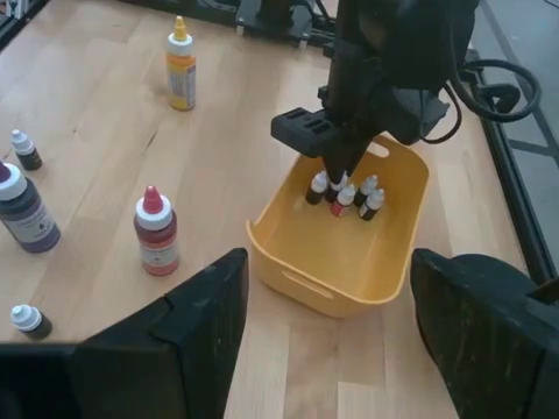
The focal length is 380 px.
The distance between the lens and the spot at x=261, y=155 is 48.3 centimeters.
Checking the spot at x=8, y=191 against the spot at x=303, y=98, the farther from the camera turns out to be the spot at x=303, y=98.
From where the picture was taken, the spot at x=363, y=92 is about 32.9 centimeters away.
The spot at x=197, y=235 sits 40.2 centimeters from the camera.
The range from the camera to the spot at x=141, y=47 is 56.5 centimeters.
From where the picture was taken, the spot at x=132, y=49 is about 55.8 centimeters away.
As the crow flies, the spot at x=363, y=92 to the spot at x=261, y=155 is 18.5 centimeters.
